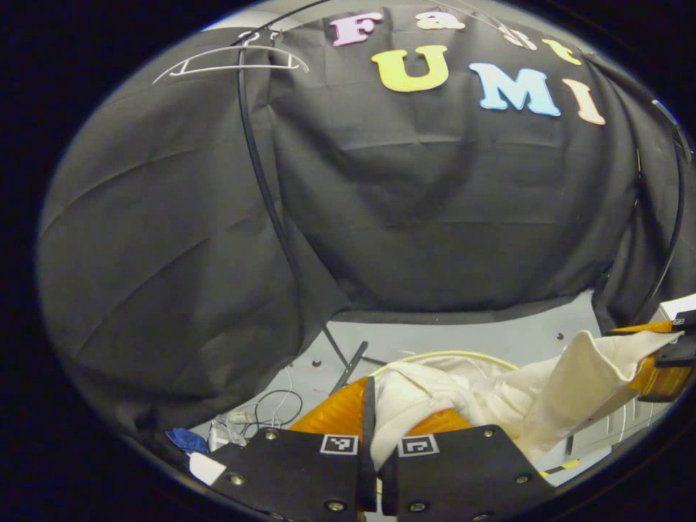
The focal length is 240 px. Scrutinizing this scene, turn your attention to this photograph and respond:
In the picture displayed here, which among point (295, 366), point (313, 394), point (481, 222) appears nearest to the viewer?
point (481, 222)

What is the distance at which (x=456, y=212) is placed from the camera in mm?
808

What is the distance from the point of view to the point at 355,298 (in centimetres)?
130.9

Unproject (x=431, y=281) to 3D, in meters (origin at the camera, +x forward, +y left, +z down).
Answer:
(1.061, -0.398, 0.114)

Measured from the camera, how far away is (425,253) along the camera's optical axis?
97.1cm

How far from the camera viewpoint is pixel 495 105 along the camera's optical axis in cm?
51.0

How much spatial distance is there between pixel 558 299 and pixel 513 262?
0.460m

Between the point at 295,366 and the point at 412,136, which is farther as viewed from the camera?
the point at 295,366

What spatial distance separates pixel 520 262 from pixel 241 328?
4.241ft

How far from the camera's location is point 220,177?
750mm

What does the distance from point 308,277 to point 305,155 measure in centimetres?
67.0

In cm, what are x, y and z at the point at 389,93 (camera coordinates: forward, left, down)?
(63.0, -12.3, -69.6)

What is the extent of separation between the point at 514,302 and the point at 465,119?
3.396 feet

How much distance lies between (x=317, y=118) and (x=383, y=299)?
1.059 metres

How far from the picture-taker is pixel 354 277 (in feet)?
3.948

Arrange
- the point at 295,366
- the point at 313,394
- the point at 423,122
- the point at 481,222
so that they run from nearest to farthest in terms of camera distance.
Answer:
1. the point at 423,122
2. the point at 481,222
3. the point at 313,394
4. the point at 295,366

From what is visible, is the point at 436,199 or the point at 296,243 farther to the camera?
the point at 296,243

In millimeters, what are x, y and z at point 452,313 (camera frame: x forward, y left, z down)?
(1129, -554, 325)

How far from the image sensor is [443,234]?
2.905ft

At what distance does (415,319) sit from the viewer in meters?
1.191

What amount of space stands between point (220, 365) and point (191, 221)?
2.334 ft

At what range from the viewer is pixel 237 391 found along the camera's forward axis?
3.039 ft

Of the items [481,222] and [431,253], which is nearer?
[481,222]
